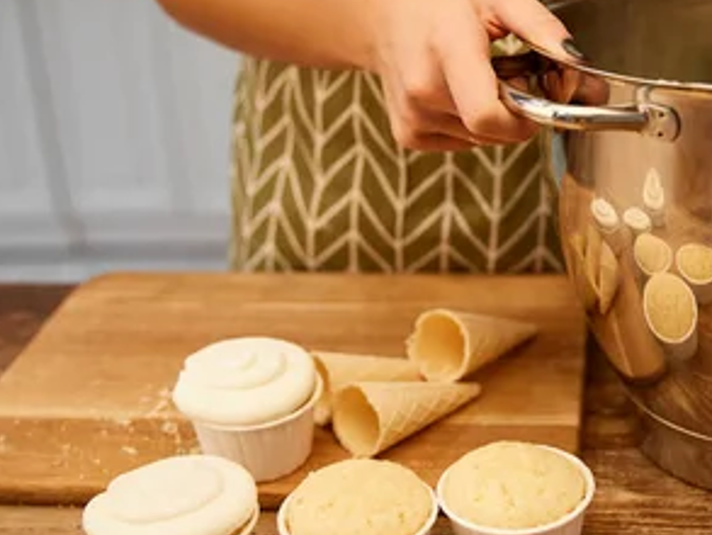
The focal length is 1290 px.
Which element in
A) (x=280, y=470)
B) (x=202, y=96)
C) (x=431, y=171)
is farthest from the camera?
(x=202, y=96)

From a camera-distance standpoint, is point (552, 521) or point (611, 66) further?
point (611, 66)

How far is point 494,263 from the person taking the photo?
1.19 metres

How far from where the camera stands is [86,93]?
2928mm

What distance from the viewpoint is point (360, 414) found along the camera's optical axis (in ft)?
3.10

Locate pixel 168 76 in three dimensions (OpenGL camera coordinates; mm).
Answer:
(-409, 420, -2868)

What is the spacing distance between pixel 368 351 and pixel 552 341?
0.49ft

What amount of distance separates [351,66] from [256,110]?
29 cm

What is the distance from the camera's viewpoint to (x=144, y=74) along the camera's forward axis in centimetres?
288

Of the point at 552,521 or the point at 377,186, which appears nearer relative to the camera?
the point at 552,521

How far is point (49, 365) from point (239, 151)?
324 mm

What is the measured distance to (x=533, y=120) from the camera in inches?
28.6

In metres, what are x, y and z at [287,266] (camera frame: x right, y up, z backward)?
(-0.06, 0.00, -1.24)

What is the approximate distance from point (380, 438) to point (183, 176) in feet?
7.01

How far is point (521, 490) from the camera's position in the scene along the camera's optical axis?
802 mm

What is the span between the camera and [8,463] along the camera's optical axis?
95cm

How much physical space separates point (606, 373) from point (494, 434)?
0.12 meters

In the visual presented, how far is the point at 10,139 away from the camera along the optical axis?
303 centimetres

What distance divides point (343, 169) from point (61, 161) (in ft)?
6.51

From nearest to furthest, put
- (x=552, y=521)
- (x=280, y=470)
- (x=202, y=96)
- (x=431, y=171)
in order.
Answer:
(x=552, y=521)
(x=280, y=470)
(x=431, y=171)
(x=202, y=96)

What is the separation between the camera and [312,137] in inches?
46.7

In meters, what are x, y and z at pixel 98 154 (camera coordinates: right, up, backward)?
(-0.58, 0.26, -3.00)

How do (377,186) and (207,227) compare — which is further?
(207,227)
